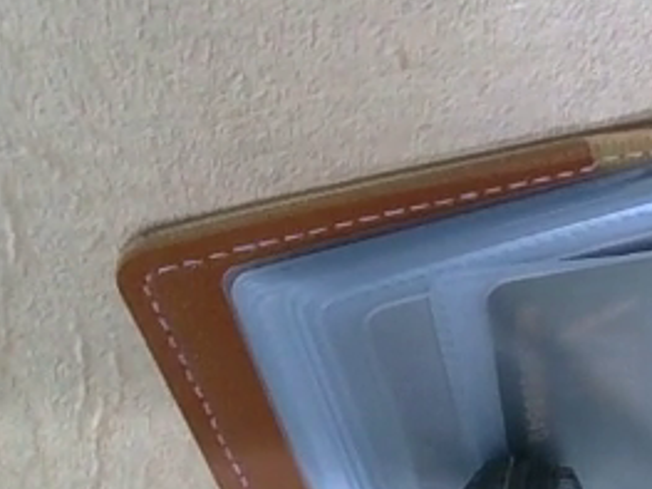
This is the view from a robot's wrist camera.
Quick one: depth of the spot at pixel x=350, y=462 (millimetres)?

146 millimetres

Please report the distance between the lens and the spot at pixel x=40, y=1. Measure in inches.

4.5 inches

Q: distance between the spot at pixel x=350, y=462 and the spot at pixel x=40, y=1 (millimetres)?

68 millimetres

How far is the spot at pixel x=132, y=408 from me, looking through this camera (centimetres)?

15.2 centimetres

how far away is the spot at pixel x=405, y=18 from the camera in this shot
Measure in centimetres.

11.7 centimetres

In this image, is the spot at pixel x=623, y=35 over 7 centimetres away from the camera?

yep

